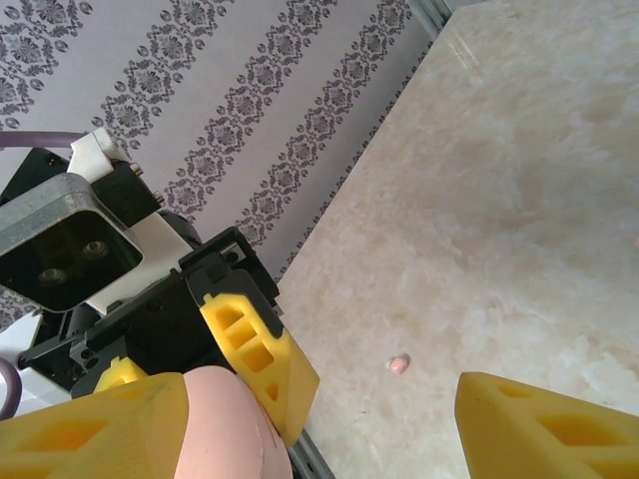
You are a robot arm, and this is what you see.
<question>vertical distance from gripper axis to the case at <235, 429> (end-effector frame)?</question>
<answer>1.3 in down</answer>
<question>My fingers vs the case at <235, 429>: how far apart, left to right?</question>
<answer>1.1 in to the left</answer>
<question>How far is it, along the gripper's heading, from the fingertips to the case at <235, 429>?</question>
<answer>0.7 in</answer>
